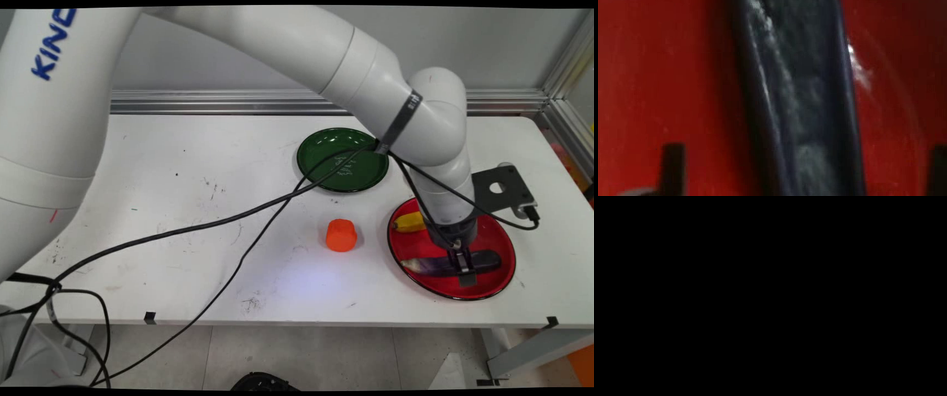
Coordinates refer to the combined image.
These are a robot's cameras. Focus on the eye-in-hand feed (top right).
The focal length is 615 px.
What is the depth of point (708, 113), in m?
0.239
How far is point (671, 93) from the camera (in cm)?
24.1
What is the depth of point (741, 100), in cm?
24.0
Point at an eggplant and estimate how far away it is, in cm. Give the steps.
Location: (798, 94)
Edge pixels: (745, 102), (852, 84)
Apparent size = √((852 - 745)² + (102 - 84)²) = 109 px
Real size ≈ 3.9 cm
Depth = focal length × real size / apparent size = 615 × 3.9 / 109 = 22.0 cm
